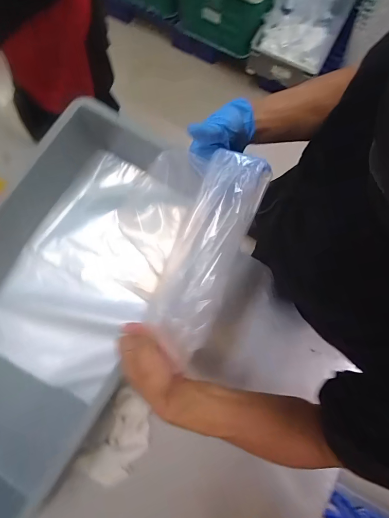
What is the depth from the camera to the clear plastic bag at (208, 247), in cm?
35.2
